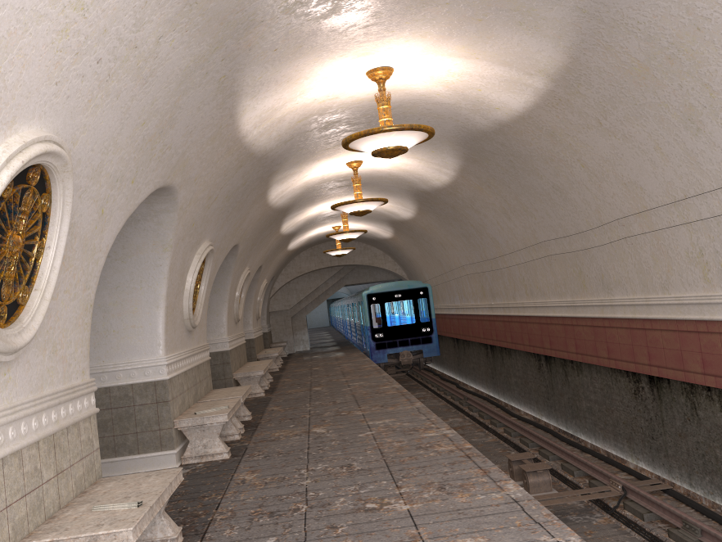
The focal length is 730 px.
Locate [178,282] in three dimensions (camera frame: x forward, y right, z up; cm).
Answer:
(875, -220, -14)

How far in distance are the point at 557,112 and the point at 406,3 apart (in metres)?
2.55

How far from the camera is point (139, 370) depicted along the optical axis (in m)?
8.10

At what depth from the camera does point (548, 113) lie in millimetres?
8030

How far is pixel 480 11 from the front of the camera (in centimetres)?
628

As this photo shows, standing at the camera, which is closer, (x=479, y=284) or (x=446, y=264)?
(x=479, y=284)

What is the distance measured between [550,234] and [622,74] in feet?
15.4

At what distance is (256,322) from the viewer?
2146 cm

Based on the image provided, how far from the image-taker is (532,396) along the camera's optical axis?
1401 cm

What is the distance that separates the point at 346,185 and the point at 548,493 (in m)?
7.73

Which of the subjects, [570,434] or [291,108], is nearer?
[291,108]

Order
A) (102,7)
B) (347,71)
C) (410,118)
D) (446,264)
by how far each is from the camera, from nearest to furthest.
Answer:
1. (102,7)
2. (347,71)
3. (410,118)
4. (446,264)

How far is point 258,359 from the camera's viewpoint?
2058 centimetres

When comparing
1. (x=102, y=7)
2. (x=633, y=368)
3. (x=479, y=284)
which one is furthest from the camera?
(x=479, y=284)

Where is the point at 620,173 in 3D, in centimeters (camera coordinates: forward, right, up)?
(790, 283, 107)

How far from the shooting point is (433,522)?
197 inches

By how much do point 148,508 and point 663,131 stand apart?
541cm

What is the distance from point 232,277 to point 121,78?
9699 mm

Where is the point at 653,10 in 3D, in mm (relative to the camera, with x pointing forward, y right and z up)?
(5378, 2176, 1939)

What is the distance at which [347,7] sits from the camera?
5.91 meters

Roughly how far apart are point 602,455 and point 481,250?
19.2ft

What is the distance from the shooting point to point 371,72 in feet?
25.3

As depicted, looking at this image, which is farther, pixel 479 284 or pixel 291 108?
pixel 479 284
